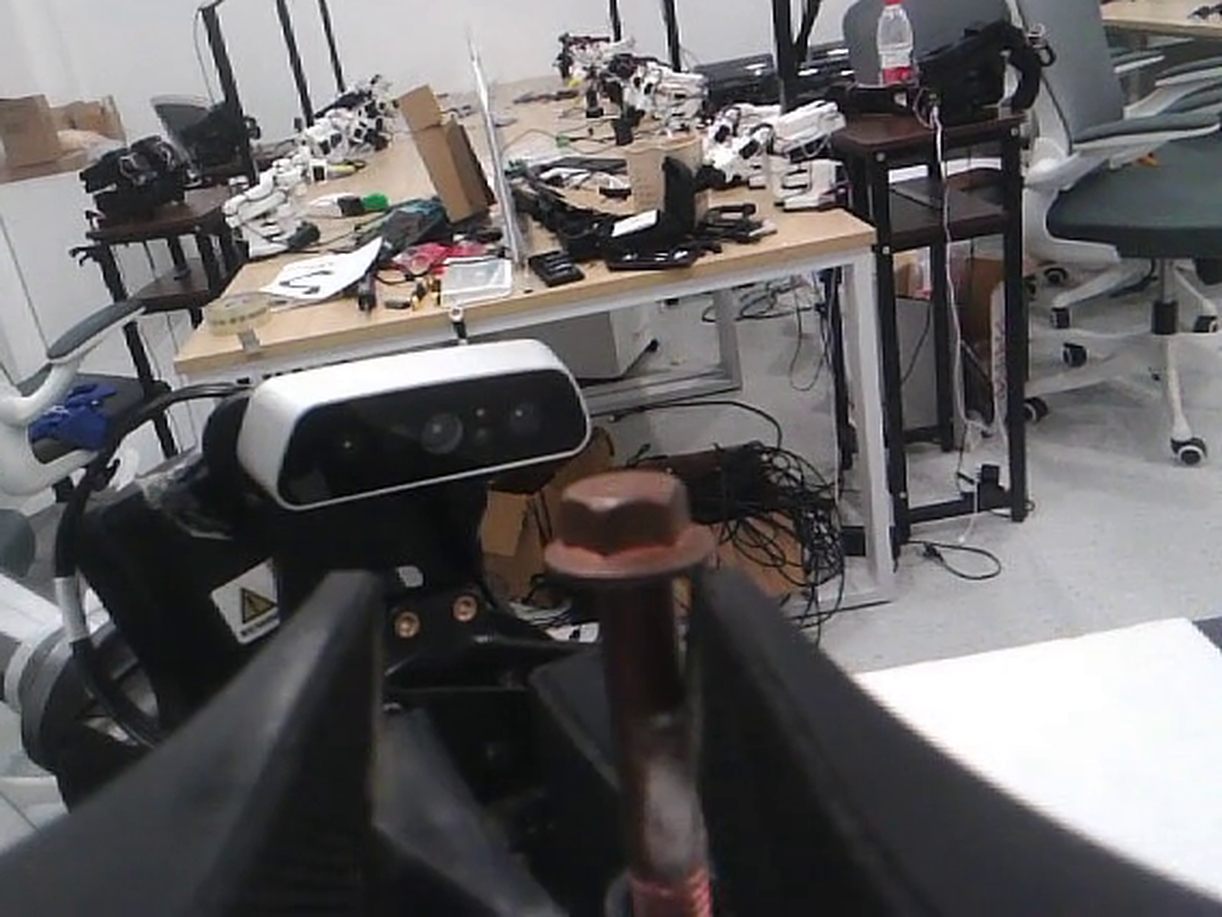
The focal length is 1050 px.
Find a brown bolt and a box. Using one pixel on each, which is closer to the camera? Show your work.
Brown bolt: at (628, 542), depth: about 11.9 cm
Box: at (26, 123), depth: about 376.0 cm
Depths: 11.9 < 376.0
Closer: brown bolt
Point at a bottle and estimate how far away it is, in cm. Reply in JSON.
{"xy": [894, 26], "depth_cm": 212.6}
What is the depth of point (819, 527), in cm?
207.7
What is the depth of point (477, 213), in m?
2.227
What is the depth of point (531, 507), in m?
2.074
